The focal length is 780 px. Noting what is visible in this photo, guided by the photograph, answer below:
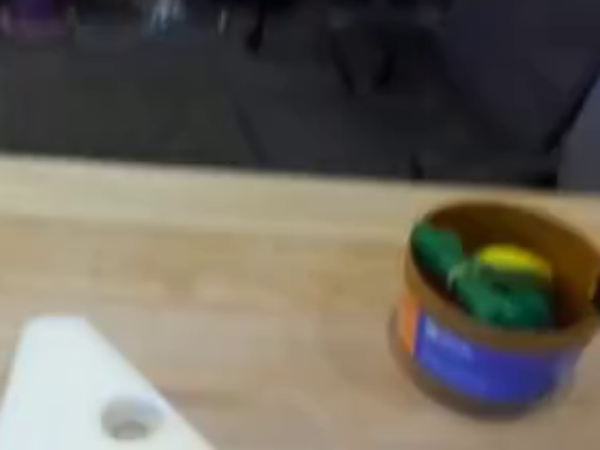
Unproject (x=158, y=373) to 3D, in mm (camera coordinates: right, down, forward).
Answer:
(-103, 108, 560)

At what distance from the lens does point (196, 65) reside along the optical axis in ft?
9.127

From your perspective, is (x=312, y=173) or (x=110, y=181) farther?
(x=312, y=173)

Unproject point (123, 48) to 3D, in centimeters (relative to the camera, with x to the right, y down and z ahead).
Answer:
(-65.4, -65.3, 285.5)

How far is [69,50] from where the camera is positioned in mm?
2815

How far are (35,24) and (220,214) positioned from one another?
99.72 inches

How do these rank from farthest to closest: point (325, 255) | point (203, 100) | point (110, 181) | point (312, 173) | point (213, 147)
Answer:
point (203, 100), point (213, 147), point (312, 173), point (110, 181), point (325, 255)

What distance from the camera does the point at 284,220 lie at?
71.2 cm

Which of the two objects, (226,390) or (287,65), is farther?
(287,65)

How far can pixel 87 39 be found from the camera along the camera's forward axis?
288.6 cm

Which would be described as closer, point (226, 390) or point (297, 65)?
point (226, 390)

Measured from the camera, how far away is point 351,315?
626mm

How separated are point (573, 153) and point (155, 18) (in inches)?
74.74

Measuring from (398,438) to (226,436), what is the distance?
11.7cm

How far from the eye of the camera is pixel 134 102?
2.552 m

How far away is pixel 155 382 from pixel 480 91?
44.64 inches

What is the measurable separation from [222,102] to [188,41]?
0.460 meters

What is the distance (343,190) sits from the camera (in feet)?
2.477

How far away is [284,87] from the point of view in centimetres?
268.2

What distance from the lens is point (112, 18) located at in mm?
3049

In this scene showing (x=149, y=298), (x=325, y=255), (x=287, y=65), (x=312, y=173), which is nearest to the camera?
(x=149, y=298)

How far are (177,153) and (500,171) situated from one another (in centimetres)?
123.6

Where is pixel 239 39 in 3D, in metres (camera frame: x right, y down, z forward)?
(-0.231, -0.700, 2.957)
